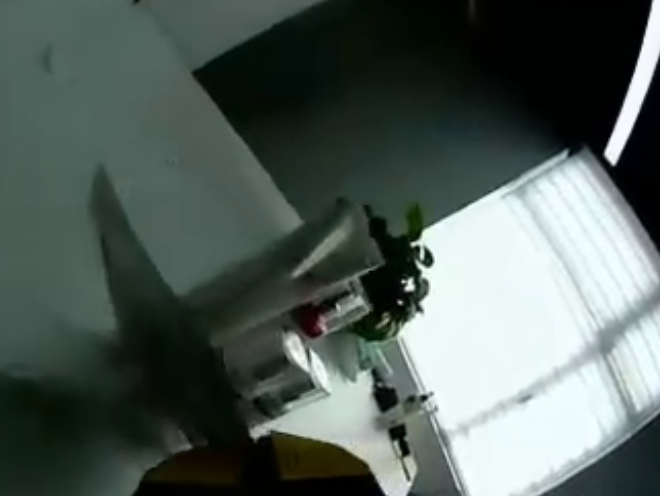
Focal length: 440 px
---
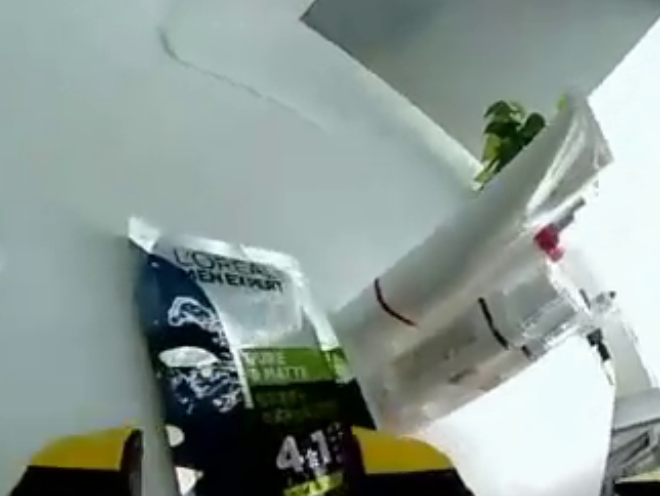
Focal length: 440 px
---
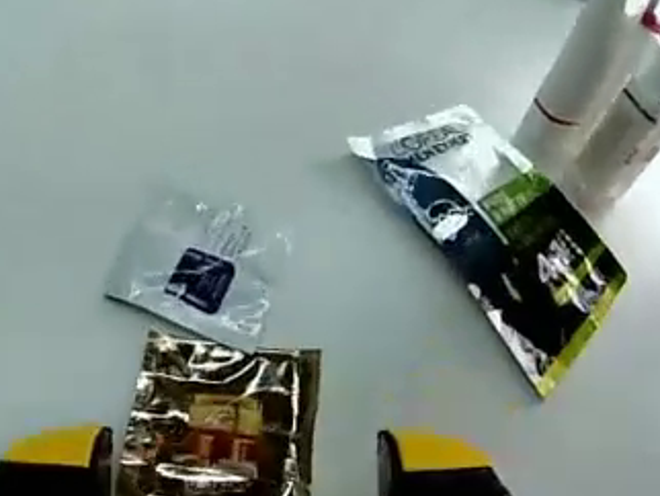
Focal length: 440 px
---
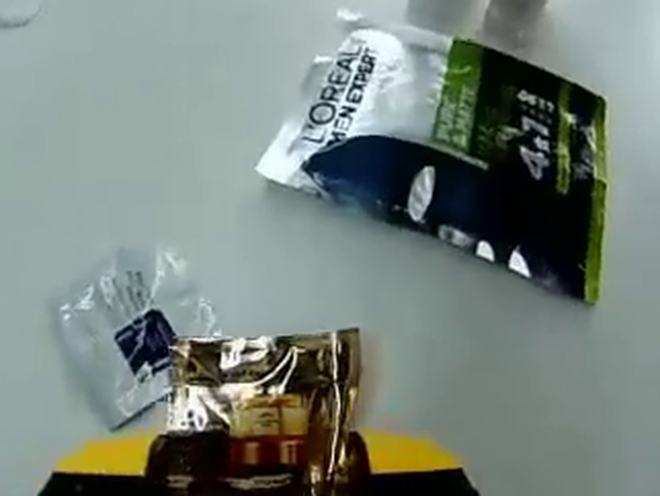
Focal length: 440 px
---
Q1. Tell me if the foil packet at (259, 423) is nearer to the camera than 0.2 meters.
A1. Yes

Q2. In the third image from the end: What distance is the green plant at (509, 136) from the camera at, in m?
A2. 0.96

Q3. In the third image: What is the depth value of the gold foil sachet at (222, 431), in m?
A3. 0.13

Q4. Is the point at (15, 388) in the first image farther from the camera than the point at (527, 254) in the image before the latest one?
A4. No

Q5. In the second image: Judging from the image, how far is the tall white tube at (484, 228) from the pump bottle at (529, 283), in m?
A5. 0.04

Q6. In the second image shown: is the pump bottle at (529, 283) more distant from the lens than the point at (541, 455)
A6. No

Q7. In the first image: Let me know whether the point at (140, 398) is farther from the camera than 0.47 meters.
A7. No

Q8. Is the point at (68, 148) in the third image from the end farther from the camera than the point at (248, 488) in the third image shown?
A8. Yes

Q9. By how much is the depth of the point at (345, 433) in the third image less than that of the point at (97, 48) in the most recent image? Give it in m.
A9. 0.06

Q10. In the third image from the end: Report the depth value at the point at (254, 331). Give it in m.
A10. 0.20

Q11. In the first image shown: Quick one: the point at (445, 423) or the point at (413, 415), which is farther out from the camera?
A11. point at (445, 423)

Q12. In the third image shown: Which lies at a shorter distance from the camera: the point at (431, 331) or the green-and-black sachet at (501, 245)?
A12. point at (431, 331)

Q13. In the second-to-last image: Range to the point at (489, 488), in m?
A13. 0.08

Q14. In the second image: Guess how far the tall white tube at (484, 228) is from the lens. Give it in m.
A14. 0.21

